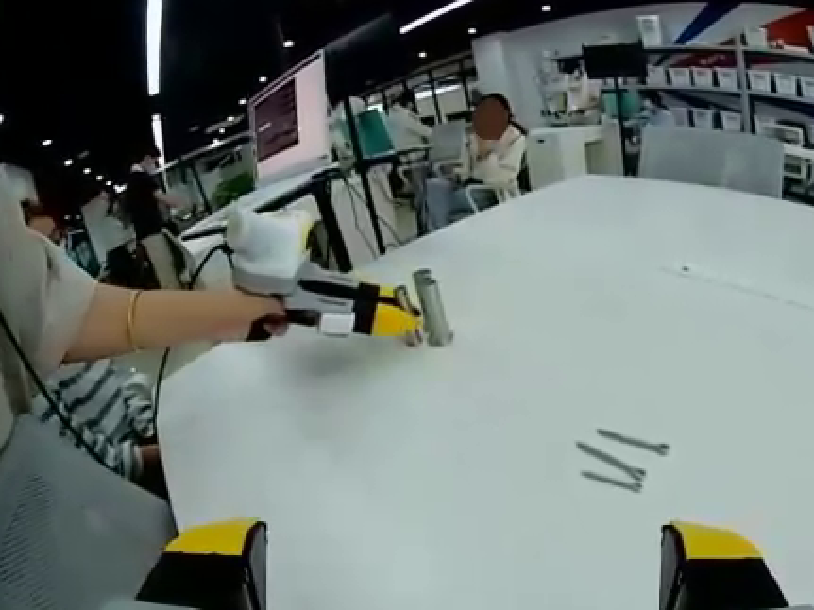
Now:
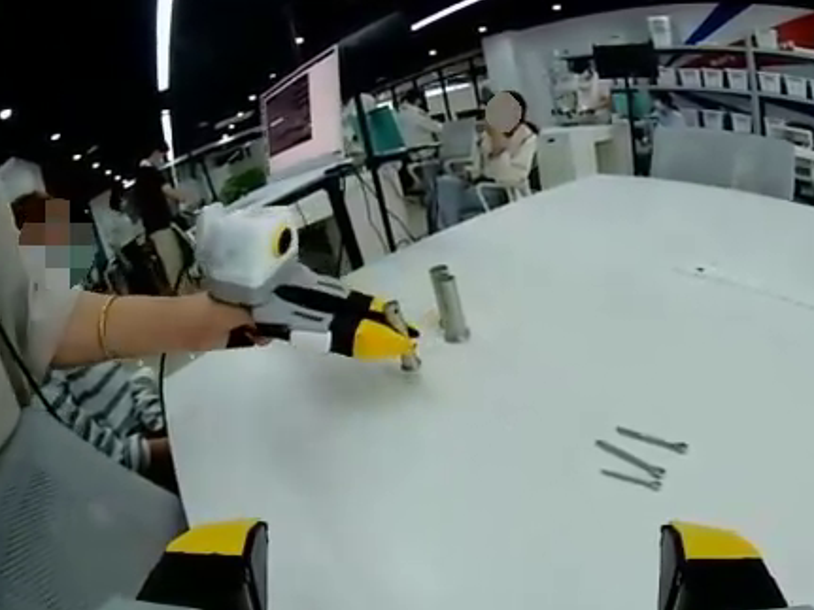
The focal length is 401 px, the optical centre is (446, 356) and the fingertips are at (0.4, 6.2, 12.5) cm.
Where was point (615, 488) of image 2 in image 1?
[596, 490]
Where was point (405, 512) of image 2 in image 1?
[393, 511]
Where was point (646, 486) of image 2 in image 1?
[627, 487]
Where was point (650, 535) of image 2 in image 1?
[649, 535]
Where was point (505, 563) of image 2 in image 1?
[488, 564]
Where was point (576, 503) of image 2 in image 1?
[562, 505]
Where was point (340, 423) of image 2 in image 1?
[333, 422]
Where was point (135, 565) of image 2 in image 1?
[129, 570]
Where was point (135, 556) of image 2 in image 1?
[128, 561]
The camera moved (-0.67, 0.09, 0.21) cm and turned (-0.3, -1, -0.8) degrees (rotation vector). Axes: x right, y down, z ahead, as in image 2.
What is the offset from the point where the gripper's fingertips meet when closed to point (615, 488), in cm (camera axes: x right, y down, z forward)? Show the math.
Match in image 1: (596, 490)
Lens distortion: too large to triangulate
Estimated depth ≈ 21.8 cm
Right of the camera ≈ 10.2 cm
Down from the camera ≈ 8.1 cm
From the fingertips = (right, down, depth) - fingertips = (10.2, 8.1, 21.8) - (0.4, 6.2, 12.5) = (9.8, 1.9, 9.3) cm
Is that point where the fingertips would close? no
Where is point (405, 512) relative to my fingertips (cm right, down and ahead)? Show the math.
Match in image 1: (393, 511)
Lens distortion: too large to triangulate
Estimated depth ≈ 23.8 cm
Right of the camera ≈ -2.6 cm
Down from the camera ≈ 9.9 cm
From the fingertips = (right, down, depth) - fingertips = (-2.6, 9.9, 23.8) - (0.4, 6.2, 12.5) = (-3.0, 3.7, 11.3) cm
Is that point where the fingertips would close? no
